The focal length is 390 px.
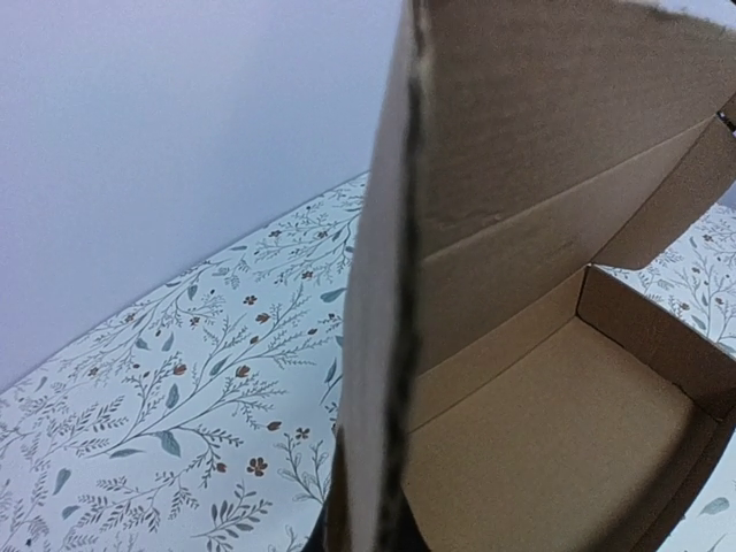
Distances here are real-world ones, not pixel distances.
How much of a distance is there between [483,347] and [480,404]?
5.2cm

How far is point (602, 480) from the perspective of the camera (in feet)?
0.681

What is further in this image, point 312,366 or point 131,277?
point 131,277

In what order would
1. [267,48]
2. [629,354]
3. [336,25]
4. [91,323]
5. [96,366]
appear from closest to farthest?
[629,354]
[96,366]
[91,323]
[267,48]
[336,25]

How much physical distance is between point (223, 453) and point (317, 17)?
22.91 inches

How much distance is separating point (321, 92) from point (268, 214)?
20.9cm

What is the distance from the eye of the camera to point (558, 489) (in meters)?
0.211

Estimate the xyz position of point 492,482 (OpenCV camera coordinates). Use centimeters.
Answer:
(8.6, 14.2, 22.7)

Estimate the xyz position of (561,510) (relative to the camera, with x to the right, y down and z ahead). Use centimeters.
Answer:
(12.9, 15.6, 20.1)

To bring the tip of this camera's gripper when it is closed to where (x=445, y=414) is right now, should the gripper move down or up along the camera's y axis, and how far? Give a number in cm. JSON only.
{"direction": "down", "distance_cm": 5.2}

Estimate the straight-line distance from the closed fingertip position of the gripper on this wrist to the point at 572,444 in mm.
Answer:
215

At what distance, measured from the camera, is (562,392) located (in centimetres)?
26.5

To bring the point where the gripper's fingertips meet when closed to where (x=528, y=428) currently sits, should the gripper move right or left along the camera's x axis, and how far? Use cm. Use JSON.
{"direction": "right", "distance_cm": 11.7}

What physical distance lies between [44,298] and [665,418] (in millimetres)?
662

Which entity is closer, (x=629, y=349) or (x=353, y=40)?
(x=629, y=349)

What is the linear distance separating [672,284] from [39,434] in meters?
0.725

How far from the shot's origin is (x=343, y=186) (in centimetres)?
65.3

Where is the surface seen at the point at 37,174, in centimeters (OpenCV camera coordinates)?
(-37.7, -11.0, 33.4)

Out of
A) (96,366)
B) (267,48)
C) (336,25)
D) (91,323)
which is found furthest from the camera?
(336,25)

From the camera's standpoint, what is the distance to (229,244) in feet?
1.828

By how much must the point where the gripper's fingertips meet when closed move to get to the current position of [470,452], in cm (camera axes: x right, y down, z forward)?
(7.4, 7.4, 15.3)

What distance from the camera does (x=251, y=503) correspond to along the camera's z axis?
247mm

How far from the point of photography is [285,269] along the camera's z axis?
48.2 cm

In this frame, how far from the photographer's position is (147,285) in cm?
48.6

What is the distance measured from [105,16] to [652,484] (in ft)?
2.229

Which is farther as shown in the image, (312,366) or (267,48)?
(267,48)

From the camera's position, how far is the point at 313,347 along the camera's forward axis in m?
0.369
